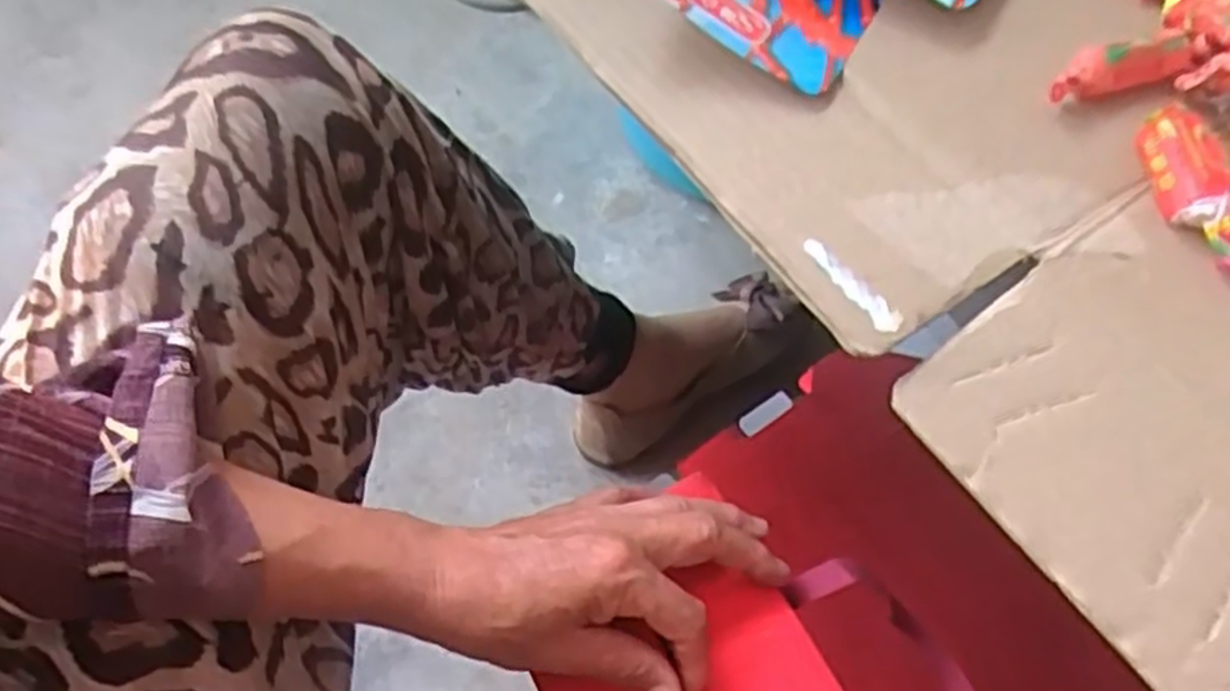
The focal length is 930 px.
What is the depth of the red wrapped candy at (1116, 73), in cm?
34.6
